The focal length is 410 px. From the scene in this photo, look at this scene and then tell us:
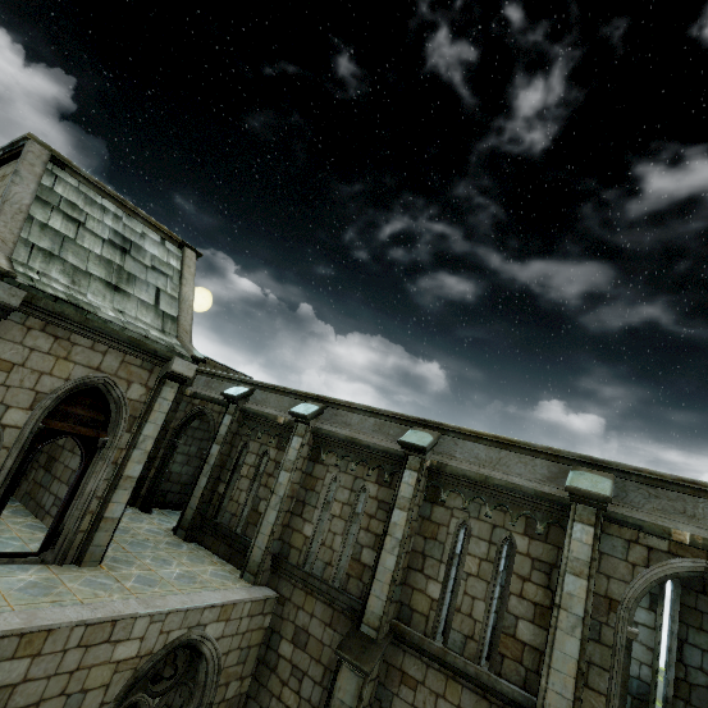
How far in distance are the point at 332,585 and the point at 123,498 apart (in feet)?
17.4

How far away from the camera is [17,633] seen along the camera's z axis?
6332mm

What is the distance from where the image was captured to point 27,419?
7.98 metres

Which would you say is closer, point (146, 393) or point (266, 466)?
point (146, 393)

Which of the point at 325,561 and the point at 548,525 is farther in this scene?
the point at 325,561

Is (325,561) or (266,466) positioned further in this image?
(266,466)

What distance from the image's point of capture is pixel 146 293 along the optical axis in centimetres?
1039

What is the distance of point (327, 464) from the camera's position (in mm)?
11692

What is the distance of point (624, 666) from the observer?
695cm

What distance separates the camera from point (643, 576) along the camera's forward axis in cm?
713

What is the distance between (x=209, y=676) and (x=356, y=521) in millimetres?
4486

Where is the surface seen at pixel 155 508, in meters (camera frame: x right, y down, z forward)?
(-7.23, 5.64, 15.44)

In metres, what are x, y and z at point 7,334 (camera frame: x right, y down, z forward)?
(-6.23, -0.35, 7.58)

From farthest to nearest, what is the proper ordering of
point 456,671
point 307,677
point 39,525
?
point 39,525, point 307,677, point 456,671

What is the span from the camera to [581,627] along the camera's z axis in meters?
7.25

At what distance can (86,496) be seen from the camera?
9025 mm

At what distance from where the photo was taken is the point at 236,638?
9901mm

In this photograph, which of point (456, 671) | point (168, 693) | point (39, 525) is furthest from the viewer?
point (39, 525)

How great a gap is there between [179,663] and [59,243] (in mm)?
9278

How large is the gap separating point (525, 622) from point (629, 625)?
1780 millimetres

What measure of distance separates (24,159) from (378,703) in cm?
1366

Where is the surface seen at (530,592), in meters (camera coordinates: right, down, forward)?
(3.50, 4.70, 8.16)

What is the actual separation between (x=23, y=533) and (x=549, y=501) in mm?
11654
